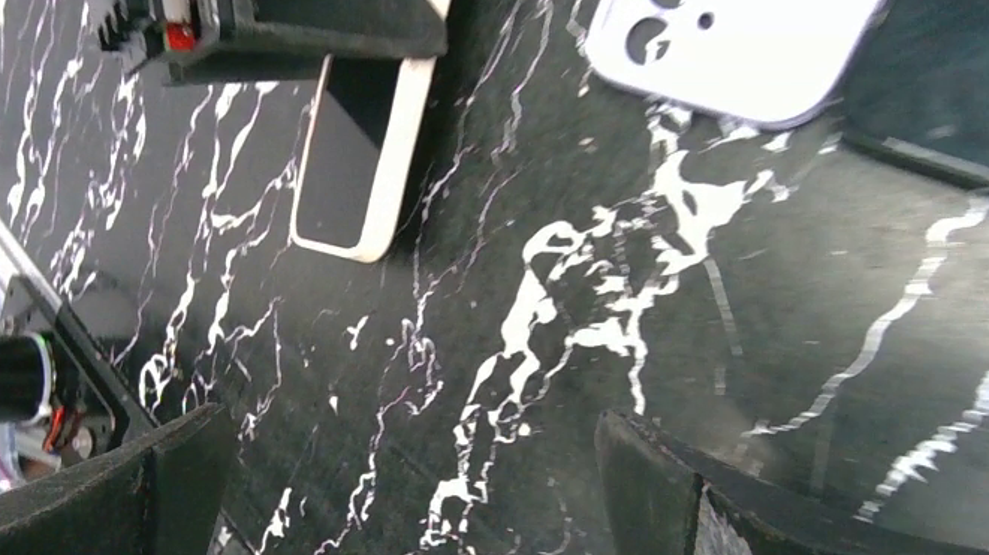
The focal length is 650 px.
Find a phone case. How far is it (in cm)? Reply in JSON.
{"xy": [732, 45], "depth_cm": 19.0}
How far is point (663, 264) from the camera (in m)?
0.205
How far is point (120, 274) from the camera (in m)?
0.410
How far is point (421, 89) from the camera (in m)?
0.229
